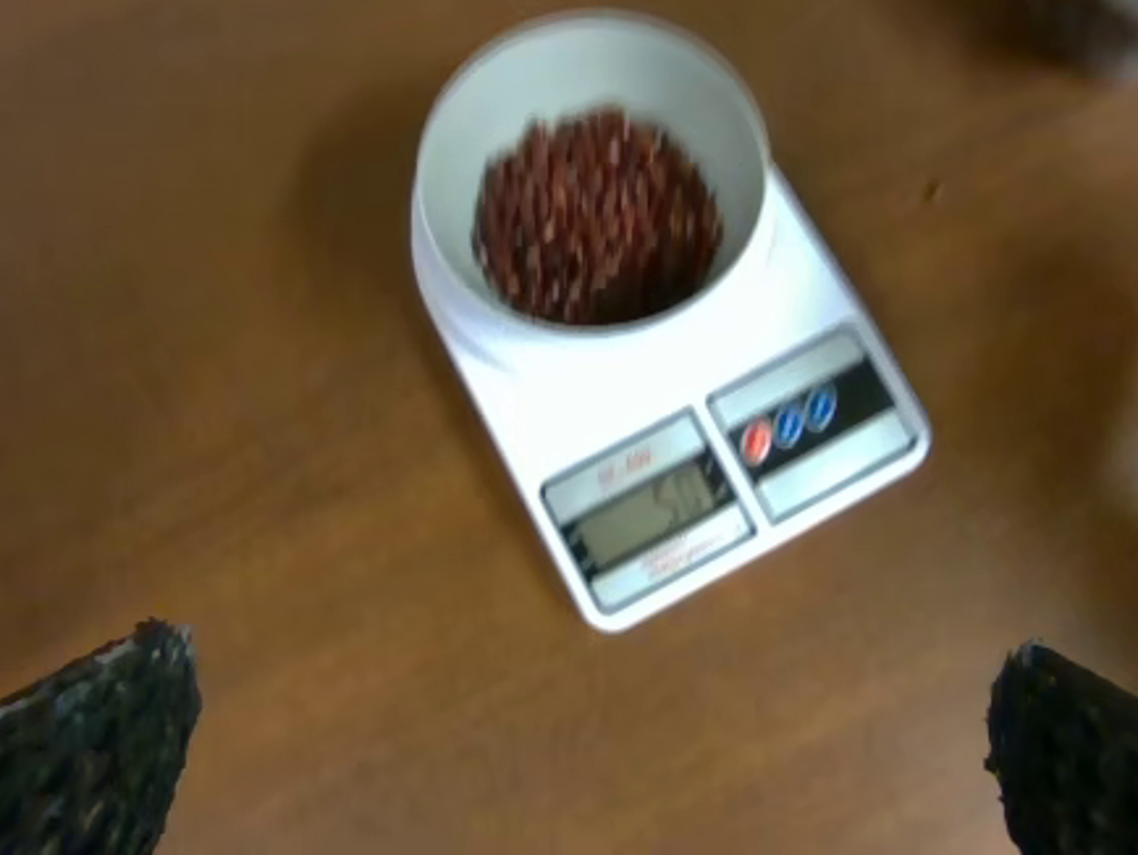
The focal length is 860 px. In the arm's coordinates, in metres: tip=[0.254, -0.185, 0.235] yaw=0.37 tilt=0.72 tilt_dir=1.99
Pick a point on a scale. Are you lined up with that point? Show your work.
Scale: at (698, 426)
Spot straight below the gripper: (631, 636)
Error right in the image ~ 0.027 m
Error up in the image ~ 0.080 m
Image right, in the arm's axes = (cos(yaw), sin(yaw)) = (cos(0.37), sin(0.37)) = (0.932, 0.362)
Image up, in the arm's axes = (-sin(yaw), cos(yaw)) = (-0.362, 0.932)
Move = error right * image right + error up * image up = 0.027 * (0.932, 0.362) + 0.080 * (-0.362, 0.932) = (-0.004, 0.084) m
New position = tip + move = (0.254, -0.185) + (-0.004, 0.084) = (0.250, -0.101) m
Distance to move = sqrt((-0.004)**2 + 0.084**2) = 0.084 m
Lined up (within 0.02 m)? 0.084 >= 0.02, so no
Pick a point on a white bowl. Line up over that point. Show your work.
White bowl: at (575, 64)
Spot straight below the gripper: (631, 636)
Error right in the image ~ -0.019 m
Error up in the image ~ 0.207 m
Image right, in the arm's axes = (cos(yaw), sin(yaw)) = (cos(0.37), sin(0.37)) = (0.932, 0.362)
Image up, in the arm's axes = (-sin(yaw), cos(yaw)) = (-0.362, 0.932)
Move = error right * image right + error up * image up = -0.019 * (0.932, 0.362) + 0.207 * (-0.362, 0.932) = (-0.093, 0.186) m
New position = tip + move = (0.254, -0.185) + (-0.093, 0.186) = (0.161, 0.001) m
Distance to move = sqrt((-0.093)**2 + 0.186**2) = 0.208 m
Lined up already (within 0.02 m)? 0.208 >= 0.02, so no
